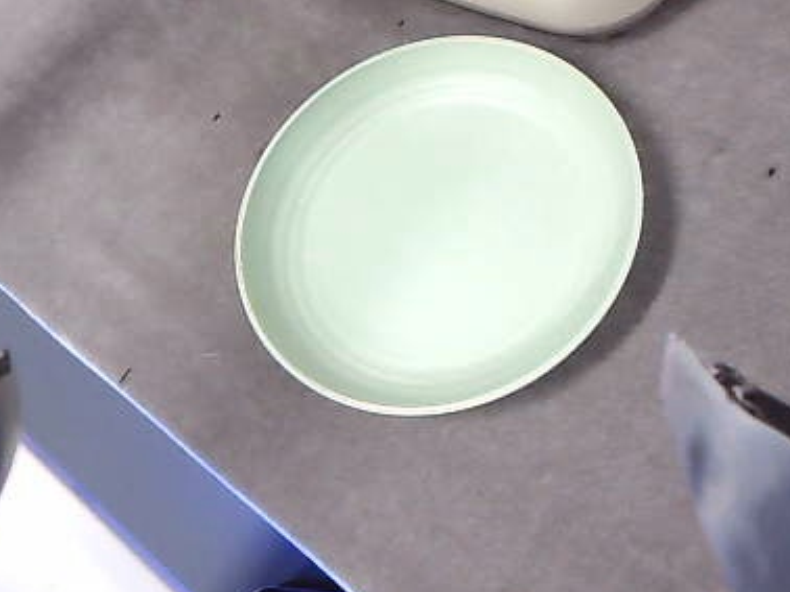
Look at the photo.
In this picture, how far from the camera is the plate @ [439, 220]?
46.1 centimeters
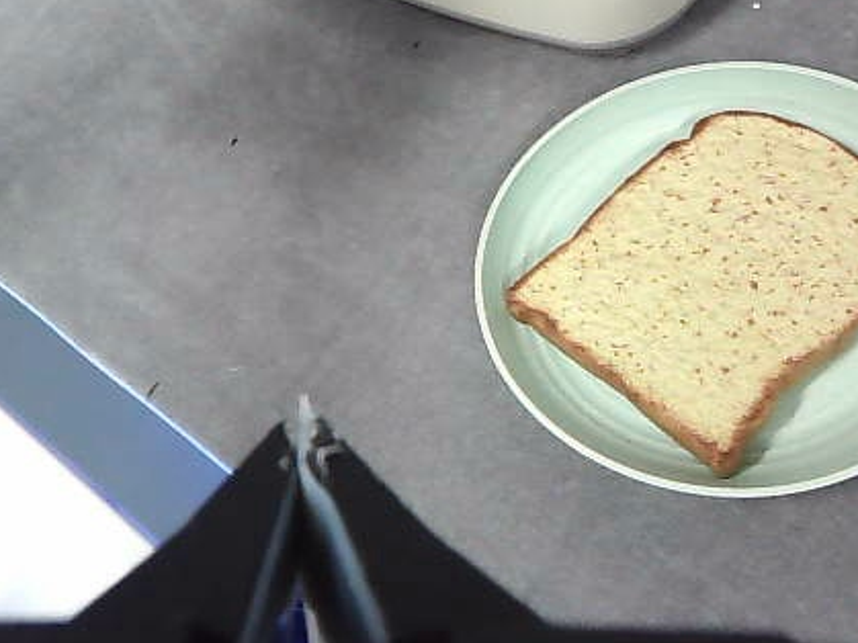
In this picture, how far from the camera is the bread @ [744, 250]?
38.5 centimeters
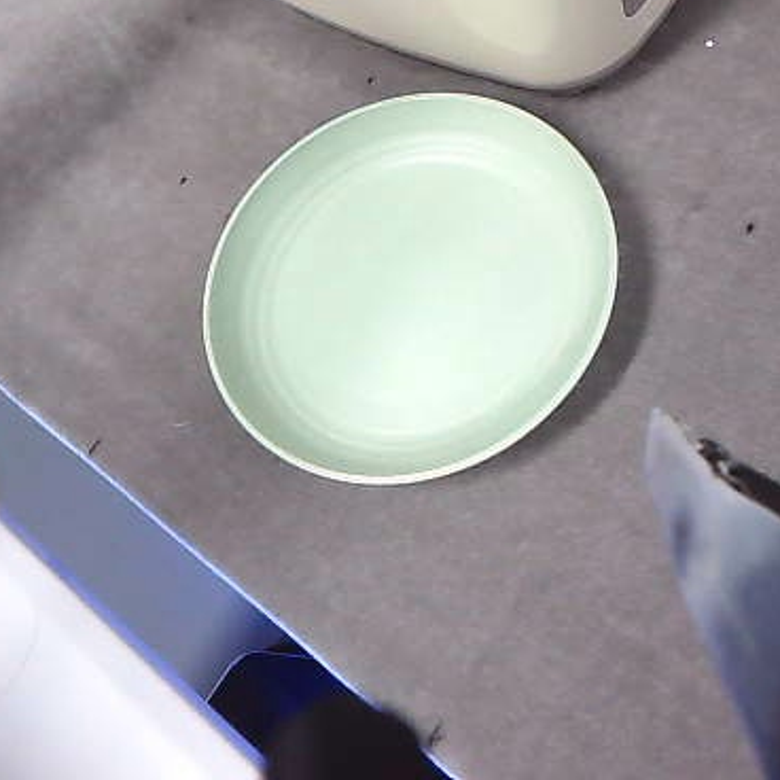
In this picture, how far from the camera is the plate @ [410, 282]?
45.7 centimeters
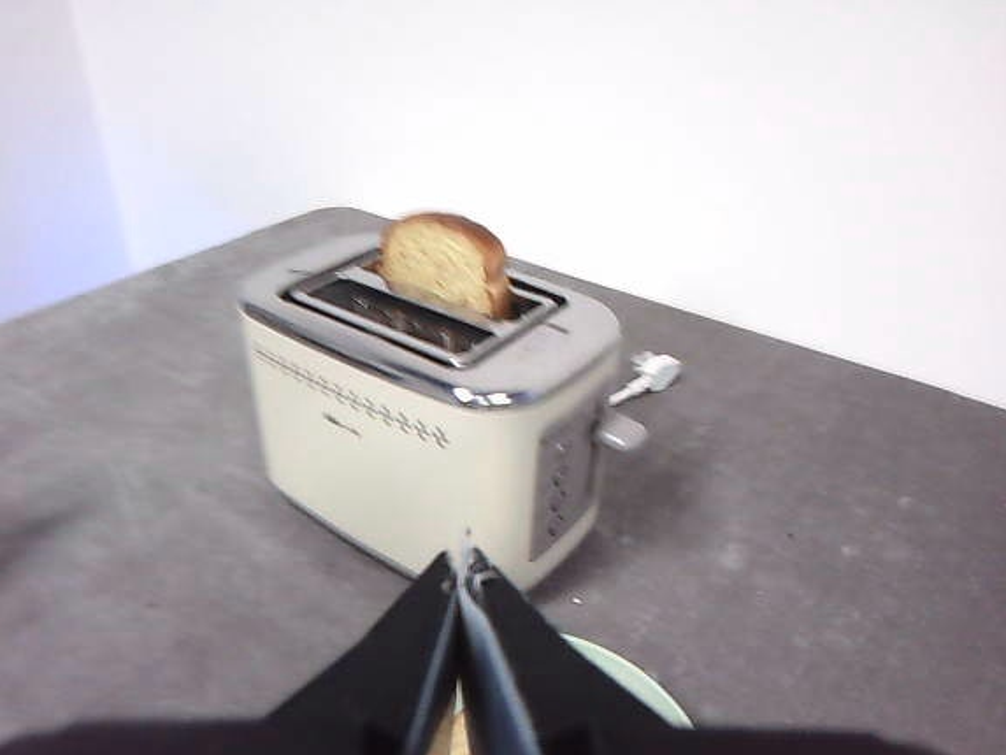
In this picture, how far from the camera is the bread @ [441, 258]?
50.7 centimeters
